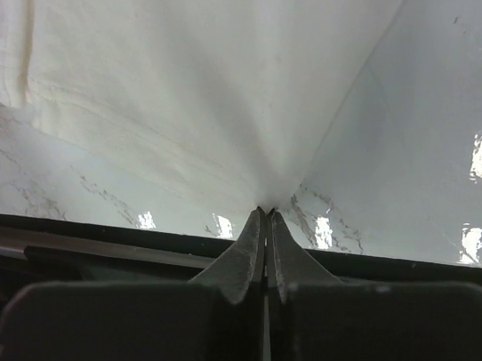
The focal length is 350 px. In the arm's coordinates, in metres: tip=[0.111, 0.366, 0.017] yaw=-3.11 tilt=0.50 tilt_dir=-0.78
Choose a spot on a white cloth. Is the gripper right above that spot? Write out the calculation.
White cloth: pixel (198, 71)
Spot straight below the gripper: (272, 210)
Error right in the picture ≈ -0.029 m
Error up in the picture ≈ 0.059 m
Picture right, in the arm's axes = (cos(yaw), sin(yaw)) = (cos(-3.11), sin(-3.11)) = (-1.000, -0.032)
Picture up, in the arm's axes = (-sin(yaw), cos(yaw)) = (0.032, -1.000)
Move = error right × picture right + error up × picture up = -0.029 × (-1.000, -0.032) + 0.059 × (0.032, -1.000) = (0.031, -0.058) m
Goal = tip + move = (0.111, 0.366) + (0.031, -0.058) = (0.142, 0.308) m
Length of the move = √(0.031² + (-0.058)²) = 0.066 m
Lined up (within 0.02 m)? 0.066 ≥ 0.02, so no
